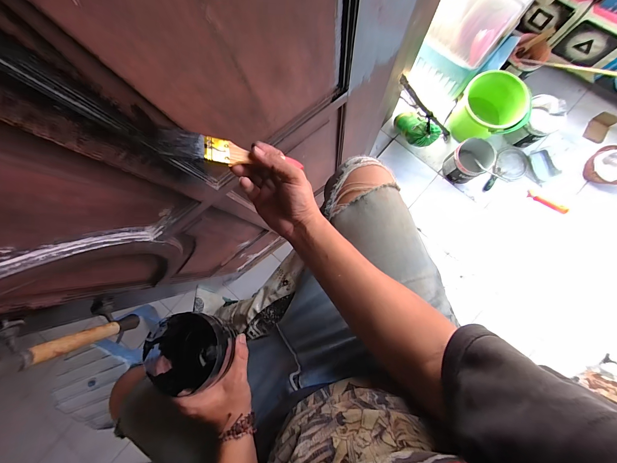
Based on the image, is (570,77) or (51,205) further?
(570,77)

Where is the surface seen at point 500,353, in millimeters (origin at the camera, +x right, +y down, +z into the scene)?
(139, 88, 206)

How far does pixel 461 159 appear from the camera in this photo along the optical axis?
4.640 ft

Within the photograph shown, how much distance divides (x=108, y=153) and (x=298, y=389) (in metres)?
0.331

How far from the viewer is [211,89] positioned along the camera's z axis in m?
0.295

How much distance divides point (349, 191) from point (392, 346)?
24.1cm

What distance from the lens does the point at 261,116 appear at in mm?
387

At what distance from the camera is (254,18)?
252mm

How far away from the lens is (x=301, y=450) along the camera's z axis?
265 mm

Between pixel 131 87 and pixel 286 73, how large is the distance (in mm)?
178

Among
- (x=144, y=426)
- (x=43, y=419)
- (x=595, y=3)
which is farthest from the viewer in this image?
(x=43, y=419)

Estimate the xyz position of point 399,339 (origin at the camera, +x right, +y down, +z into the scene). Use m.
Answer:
(0.093, 0.111, 0.293)

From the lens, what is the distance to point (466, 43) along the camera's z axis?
137.1 centimetres

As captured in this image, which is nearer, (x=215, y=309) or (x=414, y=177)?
(x=215, y=309)

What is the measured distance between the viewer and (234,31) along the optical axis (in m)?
0.253

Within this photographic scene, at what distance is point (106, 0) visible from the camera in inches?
6.94

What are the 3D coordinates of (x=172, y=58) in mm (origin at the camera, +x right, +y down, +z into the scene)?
(-113, -144, 237)

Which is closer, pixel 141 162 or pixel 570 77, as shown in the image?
pixel 141 162

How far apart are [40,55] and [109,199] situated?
186 mm

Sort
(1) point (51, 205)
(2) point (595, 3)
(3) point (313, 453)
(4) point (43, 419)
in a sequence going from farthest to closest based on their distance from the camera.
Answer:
(4) point (43, 419) > (2) point (595, 3) > (1) point (51, 205) > (3) point (313, 453)

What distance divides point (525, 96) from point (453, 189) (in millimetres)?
508

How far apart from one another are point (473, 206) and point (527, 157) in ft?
1.460

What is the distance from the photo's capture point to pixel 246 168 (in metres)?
0.350
